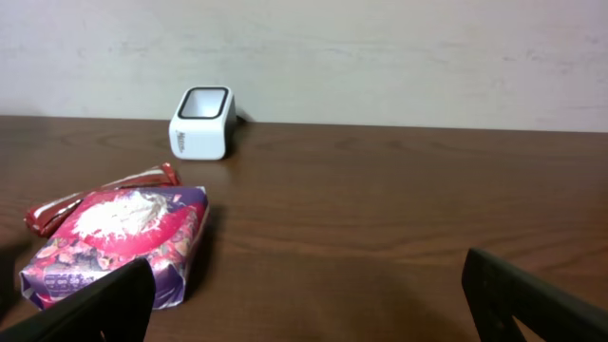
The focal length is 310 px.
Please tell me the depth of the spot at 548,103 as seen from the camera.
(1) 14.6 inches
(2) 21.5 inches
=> (2) 21.5 inches
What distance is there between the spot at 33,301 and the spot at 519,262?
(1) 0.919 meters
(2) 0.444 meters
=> (2) 0.444 meters
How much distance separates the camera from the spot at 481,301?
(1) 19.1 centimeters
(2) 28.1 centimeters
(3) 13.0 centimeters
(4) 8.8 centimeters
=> (4) 8.8 centimeters
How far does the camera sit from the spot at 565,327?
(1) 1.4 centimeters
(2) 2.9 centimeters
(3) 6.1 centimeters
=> (3) 6.1 centimeters
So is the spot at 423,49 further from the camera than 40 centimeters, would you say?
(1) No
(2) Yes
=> (2) Yes
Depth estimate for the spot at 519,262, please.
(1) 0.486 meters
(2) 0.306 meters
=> (2) 0.306 meters
